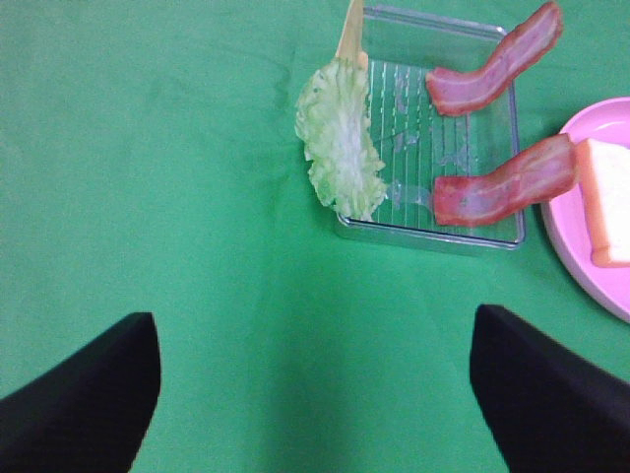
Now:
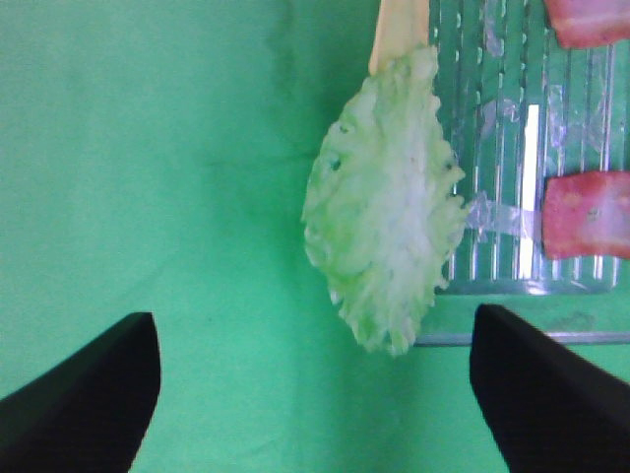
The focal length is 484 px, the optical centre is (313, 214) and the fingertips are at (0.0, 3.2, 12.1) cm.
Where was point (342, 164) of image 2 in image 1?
[318, 91]
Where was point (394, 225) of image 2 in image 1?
[342, 145]
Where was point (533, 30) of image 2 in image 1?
[423, 105]
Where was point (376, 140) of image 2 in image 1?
[336, 94]
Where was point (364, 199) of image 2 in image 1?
[327, 119]
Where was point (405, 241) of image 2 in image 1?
[347, 159]
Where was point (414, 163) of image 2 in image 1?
[355, 124]
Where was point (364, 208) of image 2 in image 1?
[327, 124]
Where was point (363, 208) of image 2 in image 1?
[326, 123]
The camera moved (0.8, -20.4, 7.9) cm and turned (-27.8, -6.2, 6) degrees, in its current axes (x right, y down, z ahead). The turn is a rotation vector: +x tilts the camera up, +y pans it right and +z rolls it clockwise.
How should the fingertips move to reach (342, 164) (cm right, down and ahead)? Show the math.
Match in image 1: (318, 91)
Lens distortion: small
With the camera's turn undone = (318, 91) rotated by (27.8, 6.2, -6) degrees = (349, -228)
Parallax in y = -228 - 164 = -392 px
Pixels from centre = -228 - 214 = -442 px
Depth = (focal length * move down - pixels from centre * move ahead) / parallax = (484 * (-20.4) - (-442) * 7.9) / (-392) = (-9873.6 - (-3491.8)) / (-392) = -6381.8 / (-392) = 16.3 cm
Right of the camera = (x - centre x) * depth / focal length = (342 - 313) * 16.3 / 484 = 1.0 cm
Down from the camera = (y - centre y) * depth / focal length = (164 - 214) * 16.3 / 484 = -1.7 cm
Offset = (right, down, depth) - fingertips = (1.0, -1.7, 16.3) - (0.0, 3.2, 12.1) = (1.0, -4.9, 4.2) cm
Would the fingertips close on that exact spot? no
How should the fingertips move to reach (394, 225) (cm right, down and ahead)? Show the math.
Match in image 1: (342, 145)
Lens distortion: small
With the camera's turn undone = (342, 145) rotated by (27.8, 6.2, -6) degrees = (385, -146)
Parallax in y = -146 - 225 = -371 px
Pixels from centre = -146 - 214 = -360 px
Depth = (focal length * move down - pixels from centre * move ahead) / parallax = (484 * (-20.4) - (-360) * 7.9) / (-371) = (-9873.6 - (-2844)) / (-371) = -7029.6 / (-371) = 18.9 cm
Right of the camera = (x - centre x) * depth / focal length = (394 - 313) * 18.9 / 484 = 3.2 cm
Down from the camera = (y - centre y) * depth / focal length = (225 - 214) * 18.9 / 484 = 0.4 cm
Offset = (right, down, depth) - fingertips = (3.2, 0.4, 18.9) - (0.0, 3.2, 12.1) = (3.2, -2.8, 6.8) cm
Would the fingertips close on that exact spot? no
